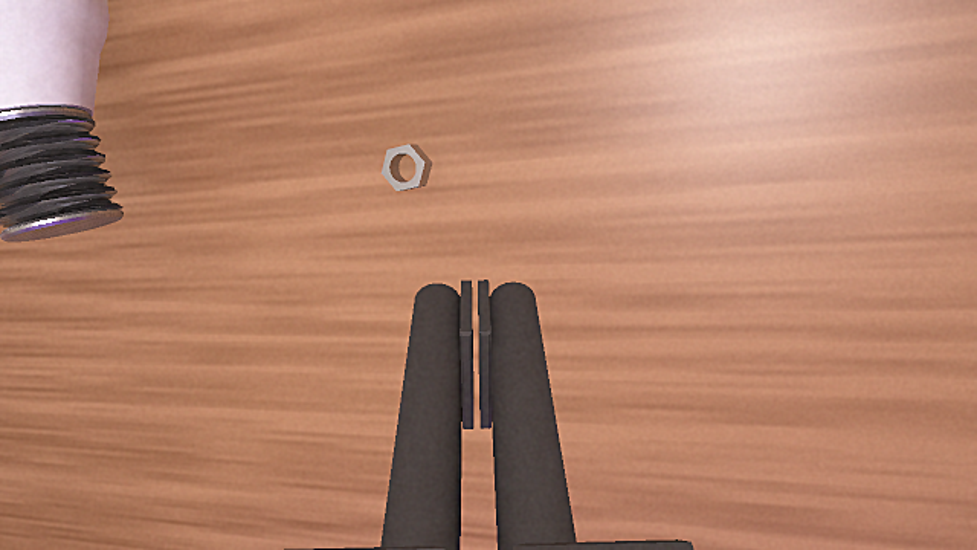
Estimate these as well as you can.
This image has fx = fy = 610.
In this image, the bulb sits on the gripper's left.
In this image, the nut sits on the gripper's left.
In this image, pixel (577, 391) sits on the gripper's right.
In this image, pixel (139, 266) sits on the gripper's left.
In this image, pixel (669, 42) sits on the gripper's right.
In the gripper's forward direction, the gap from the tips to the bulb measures 4.2 centimetres.
